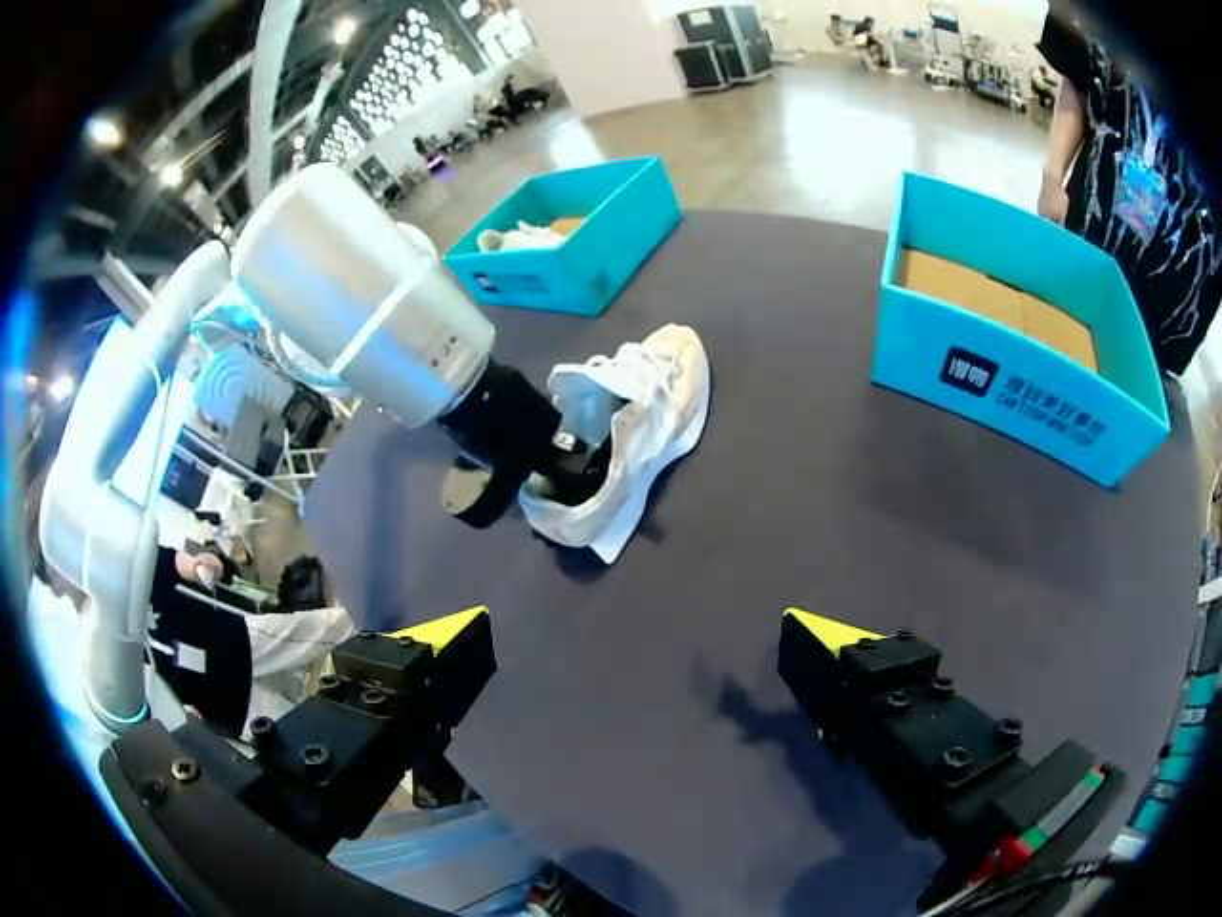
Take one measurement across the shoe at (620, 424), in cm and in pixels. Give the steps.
Real span ~ 21.4 cm
Edge pixels: (590, 546), (641, 343)
Apparent span = sqrt((641 - 590)**2 + (546 - 343)**2) = 209 px
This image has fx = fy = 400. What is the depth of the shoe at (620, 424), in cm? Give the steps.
Distance from the camera = focal length * real span / apparent span = 400 * 21.4 / 209 = 41.0 cm
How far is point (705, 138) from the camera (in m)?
2.584
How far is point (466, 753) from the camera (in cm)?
36.5
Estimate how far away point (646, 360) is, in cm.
39.7
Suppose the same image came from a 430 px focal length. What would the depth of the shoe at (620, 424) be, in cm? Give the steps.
Distance from the camera = focal length * real span / apparent span = 430 * 21.4 / 209 = 44.0 cm
